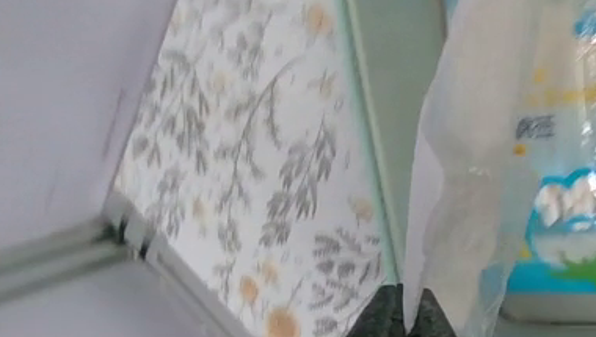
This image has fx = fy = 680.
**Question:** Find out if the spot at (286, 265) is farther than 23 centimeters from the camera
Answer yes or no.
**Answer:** Yes.

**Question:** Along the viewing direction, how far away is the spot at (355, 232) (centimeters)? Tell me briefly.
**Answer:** The depth of the spot at (355, 232) is 41.8 centimeters.

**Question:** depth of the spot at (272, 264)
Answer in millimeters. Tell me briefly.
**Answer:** The z-distance from the camera to the spot at (272, 264) is 471 millimeters.

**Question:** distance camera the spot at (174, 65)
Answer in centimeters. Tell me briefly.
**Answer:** Measured from the camera, the spot at (174, 65) is 49.5 centimeters away.

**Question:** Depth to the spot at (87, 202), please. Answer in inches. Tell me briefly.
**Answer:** Seen from the camera, the spot at (87, 202) lies at a depth of 23.1 inches.

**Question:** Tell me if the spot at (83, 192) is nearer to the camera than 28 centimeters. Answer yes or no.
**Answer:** No.

